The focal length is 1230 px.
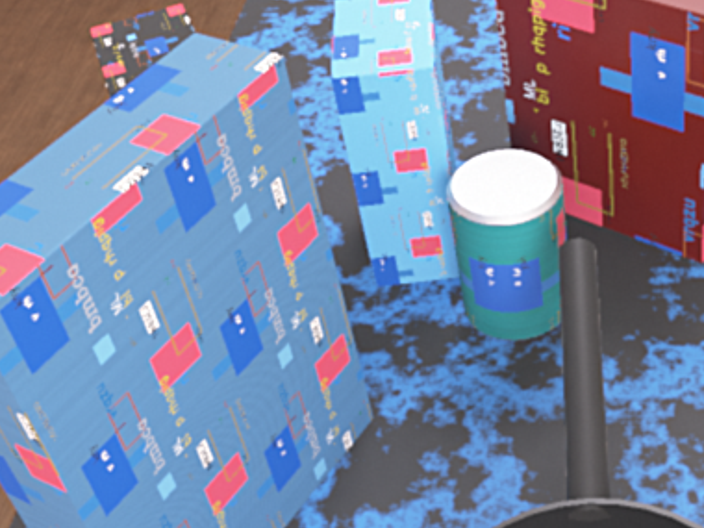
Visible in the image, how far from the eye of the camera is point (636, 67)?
0.780 meters

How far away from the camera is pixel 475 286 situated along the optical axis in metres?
0.801

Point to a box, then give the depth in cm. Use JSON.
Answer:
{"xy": [397, 132], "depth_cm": 79.8}

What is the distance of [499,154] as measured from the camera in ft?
2.618

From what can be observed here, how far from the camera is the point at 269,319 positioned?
0.670 metres

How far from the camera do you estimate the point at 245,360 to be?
0.662 metres

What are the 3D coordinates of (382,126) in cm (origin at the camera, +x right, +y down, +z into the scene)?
(2.0, -8.8, 79.5)

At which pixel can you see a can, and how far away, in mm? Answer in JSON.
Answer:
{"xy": [508, 241], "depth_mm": 761}

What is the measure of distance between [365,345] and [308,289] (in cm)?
16.2

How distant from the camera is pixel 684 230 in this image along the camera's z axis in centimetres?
83.9

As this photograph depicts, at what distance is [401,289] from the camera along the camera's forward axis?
34.70 inches

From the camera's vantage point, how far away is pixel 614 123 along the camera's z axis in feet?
2.700

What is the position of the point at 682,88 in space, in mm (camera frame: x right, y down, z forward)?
(208, -112, 764)
